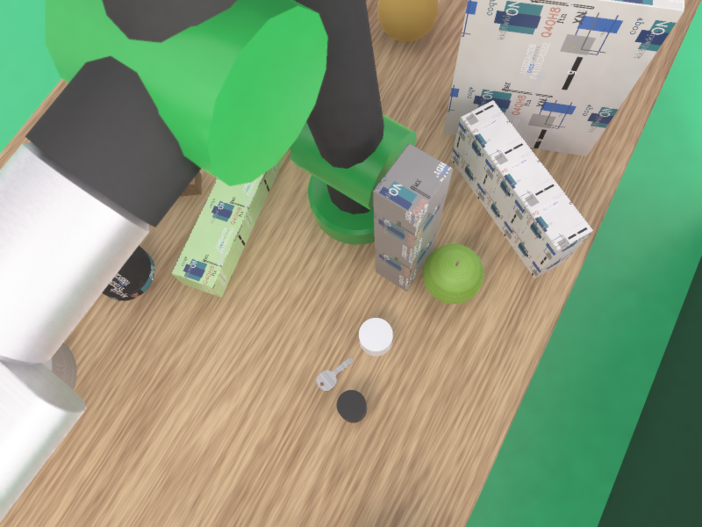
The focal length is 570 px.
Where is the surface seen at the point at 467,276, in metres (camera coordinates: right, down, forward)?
(0.111, 0.012, 0.547)

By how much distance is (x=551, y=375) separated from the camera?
129.0cm

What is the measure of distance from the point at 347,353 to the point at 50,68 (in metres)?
1.510

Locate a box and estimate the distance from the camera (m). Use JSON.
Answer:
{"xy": [408, 214], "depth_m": 0.424}

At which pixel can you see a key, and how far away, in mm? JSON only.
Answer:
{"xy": [331, 376], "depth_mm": 572}

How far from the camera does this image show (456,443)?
1.798ft

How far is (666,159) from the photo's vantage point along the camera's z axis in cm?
145.1

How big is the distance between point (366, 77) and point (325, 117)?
4.2 cm

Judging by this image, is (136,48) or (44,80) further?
(44,80)

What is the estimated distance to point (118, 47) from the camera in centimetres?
21.7

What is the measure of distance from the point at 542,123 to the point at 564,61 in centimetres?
9.7

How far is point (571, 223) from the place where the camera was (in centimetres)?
52.5

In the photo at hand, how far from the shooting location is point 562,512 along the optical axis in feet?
3.927

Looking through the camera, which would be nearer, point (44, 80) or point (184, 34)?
point (184, 34)

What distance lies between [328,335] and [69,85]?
40.0 centimetres

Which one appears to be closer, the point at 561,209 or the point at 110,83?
the point at 110,83

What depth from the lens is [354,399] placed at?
1.742 feet

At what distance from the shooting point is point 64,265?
21.9 centimetres

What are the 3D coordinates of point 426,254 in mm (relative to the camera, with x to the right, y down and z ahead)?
(74, -9, 566)
